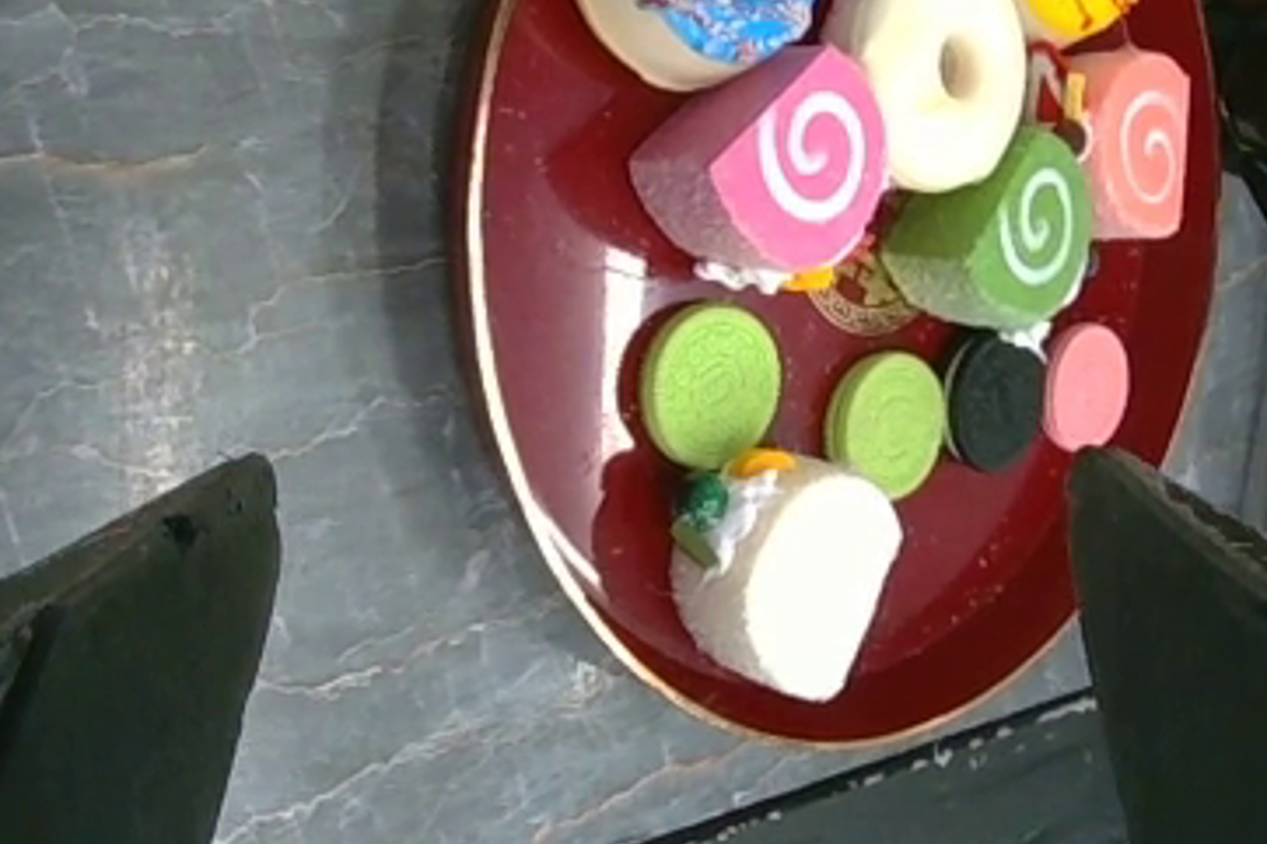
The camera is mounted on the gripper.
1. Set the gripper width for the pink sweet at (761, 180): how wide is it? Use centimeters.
Approximately 6.3 cm
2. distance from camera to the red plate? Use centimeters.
Approximately 33.9 cm
